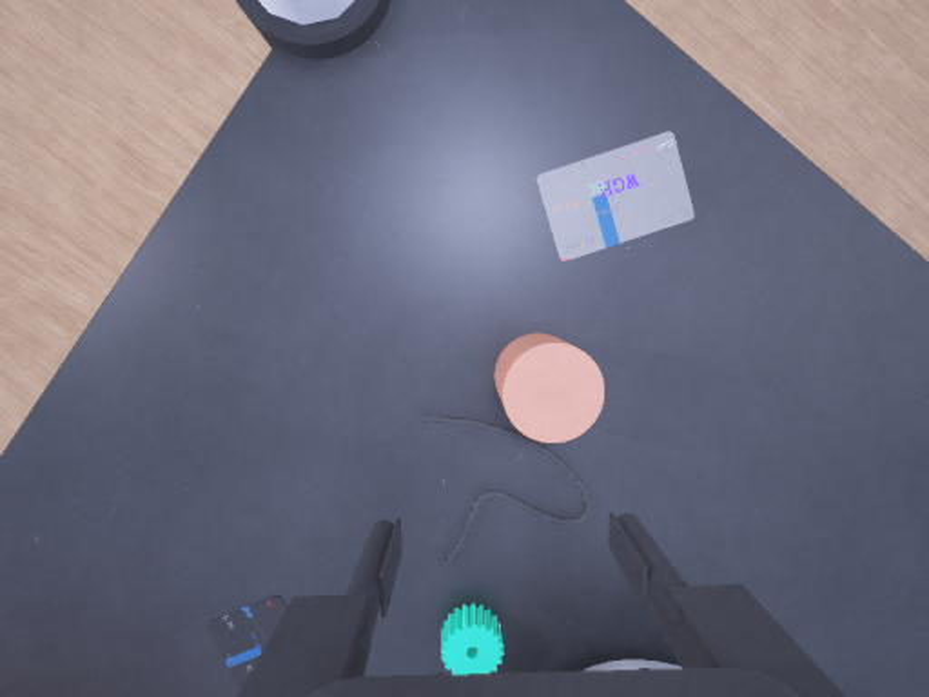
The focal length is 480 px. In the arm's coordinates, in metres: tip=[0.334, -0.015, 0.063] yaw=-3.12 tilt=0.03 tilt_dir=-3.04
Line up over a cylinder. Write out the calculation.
Cylinder: pixel (548, 387)
Going straight down, the gripper lands at: (482, 419)
Error right in the picture ≈ 0.034 m
Error up in the picture ≈ 0.030 m
Picture right, in the arm's axes = (cos(yaw), sin(yaw)) = (cos(-3.12), sin(-3.12)) = (-1.000, -0.022)
Picture up, in the arm's axes = (-sin(yaw), cos(yaw)) = (0.022, -1.000)
Move = error right × picture right + error up × picture up = 0.034 × (-1.000, -0.022) + 0.030 × (0.022, -1.000) = (-0.033, -0.031) m
New position = tip + move = (0.334, -0.015) + (-0.033, -0.031) = (0.301, -0.046) m
Length of the move = √((-0.033)² + (-0.031)²) = 0.045 m
Lined up before the move (within 0.02 m)? 0.045 ≥ 0.02, so no
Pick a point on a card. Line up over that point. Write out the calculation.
Card: pixel (616, 196)
Going straight down, the gripper lands at: (482, 419)
Error right in the picture ≈ 0.085 m
Error up in the picture ≈ 0.135 m
Picture right, in the arm's axes = (cos(yaw), sin(yaw)) = (cos(-3.12), sin(-3.12)) = (-1.000, -0.022)
Picture up, in the arm's axes = (-sin(yaw), cos(yaw)) = (0.022, -1.000)
Move = error right × picture right + error up × picture up = 0.085 × (-1.000, -0.022) + 0.135 × (0.022, -1.000) = (-0.082, -0.137) m
New position = tip + move = (0.334, -0.015) + (-0.082, -0.137) = (0.252, -0.152) m
Length of the move = √((-0.082)² + (-0.137)²) = 0.160 m
Lined up before the move (within 0.02 m)? 0.160 ≥ 0.02, so no
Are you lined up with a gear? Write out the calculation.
Gear: pixel (472, 641)
Going straight down, the gripper lands at: (482, 419)
Error right in the picture ≈ -0.011 m
Error up in the picture ≈ -0.139 m
Picture right, in the arm's axes = (cos(yaw), sin(yaw)) = (cos(-3.12), sin(-3.12)) = (-1.000, -0.022)
Picture up, in the arm's axes = (-sin(yaw), cos(yaw)) = (0.022, -1.000)
Move = error right × picture right + error up × picture up = -0.011 × (-1.000, -0.022) + (-0.139) × (0.022, -1.000) = (0.008, 0.139) m
New position = tip + move = (0.334, -0.015) + (0.008, 0.139) = (0.342, 0.124) m
Length of the move = √(0.008² + 0.139²) = 0.139 m
Lined up (within 0.02 m)? 0.139 ≥ 0.02, so no
